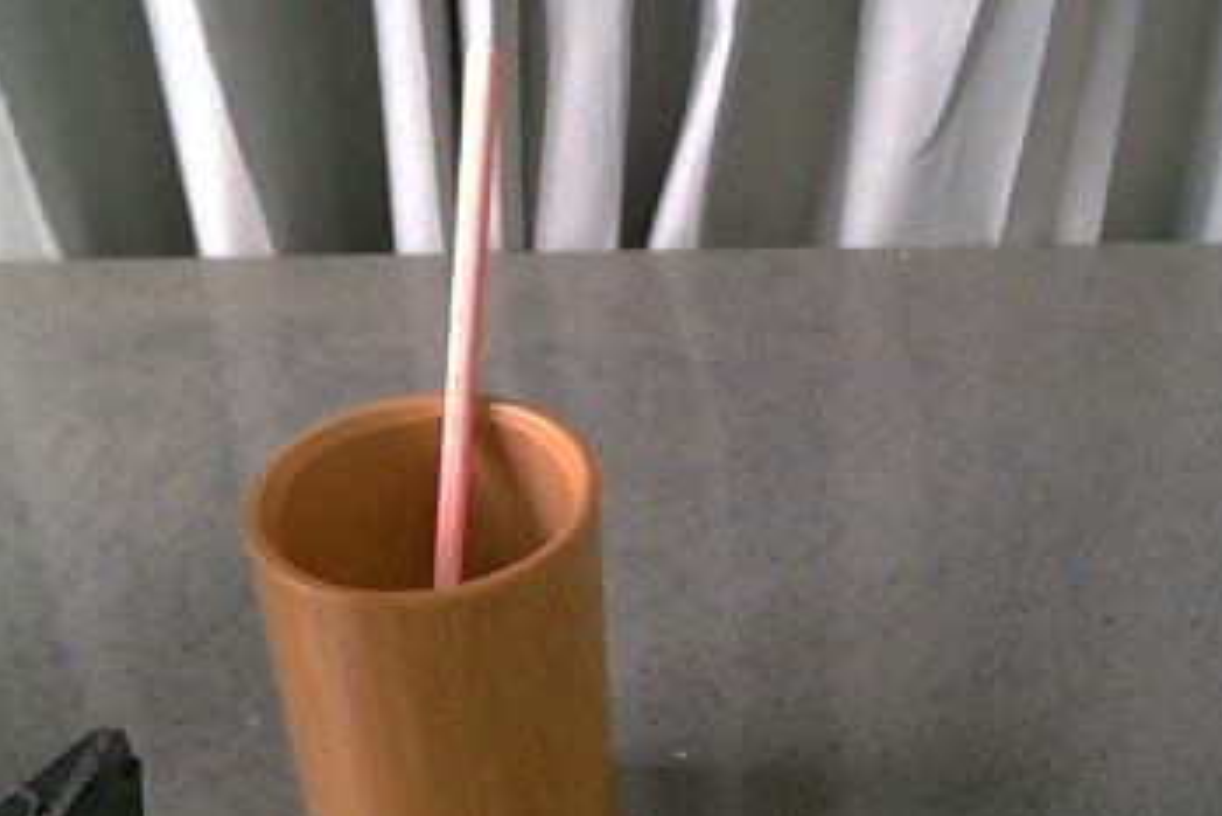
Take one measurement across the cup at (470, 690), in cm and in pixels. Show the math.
Real size ≈ 7.4 cm
Endpoints: (282, 699), (604, 684)
Apparent size = √((604 − 282)² + (699 − 684)²) = 322 px
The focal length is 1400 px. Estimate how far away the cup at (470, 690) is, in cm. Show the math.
Distance from the camera = focal length × real size ÷ apparent size = 1400 × 7.4 ÷ 322 = 32.2 cm
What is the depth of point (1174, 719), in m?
0.431
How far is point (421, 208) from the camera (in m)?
0.705
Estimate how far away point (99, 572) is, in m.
0.503
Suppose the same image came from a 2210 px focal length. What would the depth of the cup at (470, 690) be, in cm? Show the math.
Distance from the camera = focal length × real size ÷ apparent size = 2210 × 7.4 ÷ 322 = 50.8 cm
